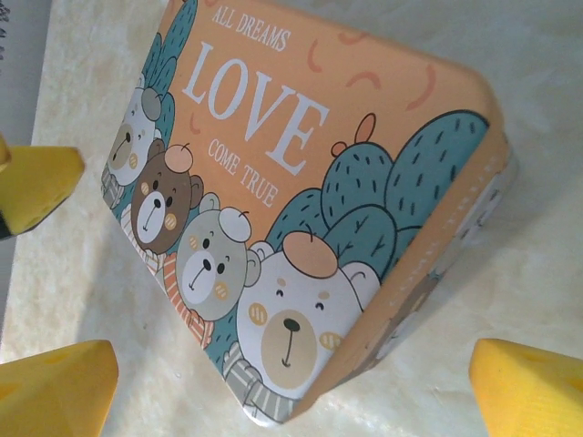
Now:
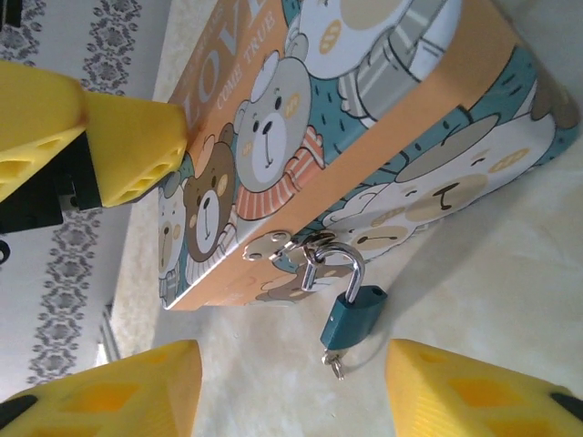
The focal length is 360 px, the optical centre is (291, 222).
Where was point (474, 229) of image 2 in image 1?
hidden
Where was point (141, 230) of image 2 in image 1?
[36, 267]
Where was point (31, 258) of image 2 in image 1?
out of view
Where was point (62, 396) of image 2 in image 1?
on the gripper
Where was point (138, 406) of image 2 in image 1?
on the gripper
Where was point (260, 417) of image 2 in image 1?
out of view
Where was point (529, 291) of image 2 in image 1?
[434, 324]
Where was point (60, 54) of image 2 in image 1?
out of view
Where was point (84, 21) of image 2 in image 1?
out of view
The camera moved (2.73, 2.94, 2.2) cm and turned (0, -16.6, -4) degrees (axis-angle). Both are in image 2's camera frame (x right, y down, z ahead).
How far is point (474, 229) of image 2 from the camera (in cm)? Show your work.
Same point in image 1: hidden, so can't triangulate
Depth by eye ≈ 12.9 cm
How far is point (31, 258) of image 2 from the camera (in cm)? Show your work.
Same point in image 1: out of view, so can't triangulate
Depth by eye ≈ 60.9 cm
